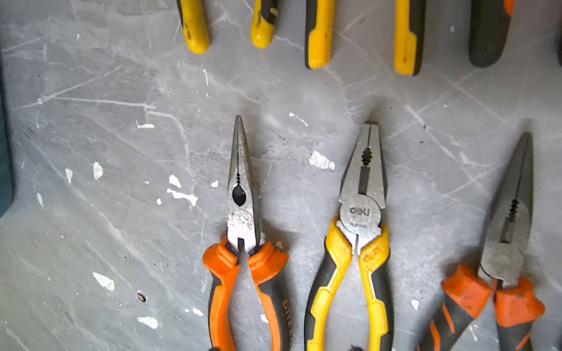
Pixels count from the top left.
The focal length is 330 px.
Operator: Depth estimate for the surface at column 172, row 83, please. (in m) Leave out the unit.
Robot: 0.203
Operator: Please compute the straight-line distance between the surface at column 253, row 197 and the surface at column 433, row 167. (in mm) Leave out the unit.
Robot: 98
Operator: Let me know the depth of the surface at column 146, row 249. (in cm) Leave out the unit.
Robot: 24.4
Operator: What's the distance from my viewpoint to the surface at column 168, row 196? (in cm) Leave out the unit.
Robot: 22.6
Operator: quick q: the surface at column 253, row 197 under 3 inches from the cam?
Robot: no
